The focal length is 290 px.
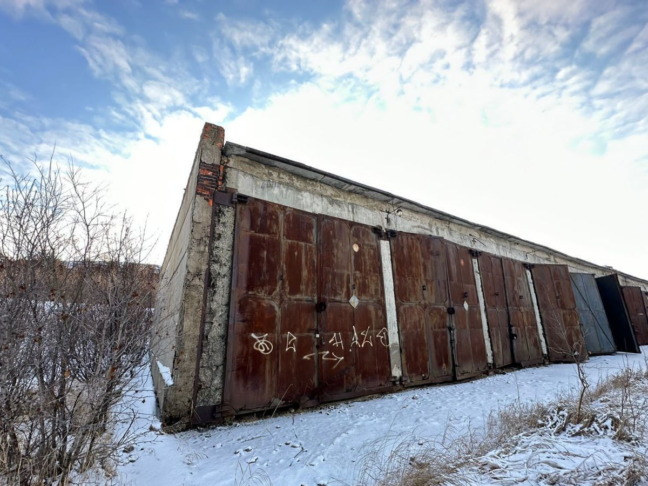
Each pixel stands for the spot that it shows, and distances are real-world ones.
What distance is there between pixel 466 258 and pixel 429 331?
2.74 metres

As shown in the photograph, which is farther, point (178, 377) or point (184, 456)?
point (178, 377)

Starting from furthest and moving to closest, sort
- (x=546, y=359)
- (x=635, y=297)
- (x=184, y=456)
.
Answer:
(x=635, y=297) > (x=546, y=359) > (x=184, y=456)

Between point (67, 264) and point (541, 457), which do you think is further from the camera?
point (67, 264)

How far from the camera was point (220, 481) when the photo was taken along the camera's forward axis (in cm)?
253

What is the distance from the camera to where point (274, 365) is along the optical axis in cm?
430

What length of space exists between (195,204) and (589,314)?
13130 mm

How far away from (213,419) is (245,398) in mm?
458

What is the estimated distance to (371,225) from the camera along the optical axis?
629 centimetres

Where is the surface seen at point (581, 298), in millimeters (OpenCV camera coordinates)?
(9242, 2000, 10400)

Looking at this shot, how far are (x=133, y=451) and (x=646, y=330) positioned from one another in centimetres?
2180

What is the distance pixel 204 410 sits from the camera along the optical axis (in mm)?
3761

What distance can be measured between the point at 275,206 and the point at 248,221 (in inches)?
23.4

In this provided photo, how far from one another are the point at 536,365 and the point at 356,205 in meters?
7.56

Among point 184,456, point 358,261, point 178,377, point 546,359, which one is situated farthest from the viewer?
point 546,359

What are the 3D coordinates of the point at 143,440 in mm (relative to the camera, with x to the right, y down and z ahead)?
(-1992, 2175, 3188)

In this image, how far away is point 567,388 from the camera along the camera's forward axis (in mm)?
5463

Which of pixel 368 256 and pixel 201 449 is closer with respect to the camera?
pixel 201 449

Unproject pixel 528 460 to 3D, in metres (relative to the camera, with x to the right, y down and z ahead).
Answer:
(1.74, 1.85, 2.47)

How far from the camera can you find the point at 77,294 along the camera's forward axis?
2.84 metres

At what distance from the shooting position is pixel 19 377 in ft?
7.75

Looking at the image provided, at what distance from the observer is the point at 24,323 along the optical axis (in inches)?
98.7

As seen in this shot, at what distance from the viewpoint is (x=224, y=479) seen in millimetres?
2564
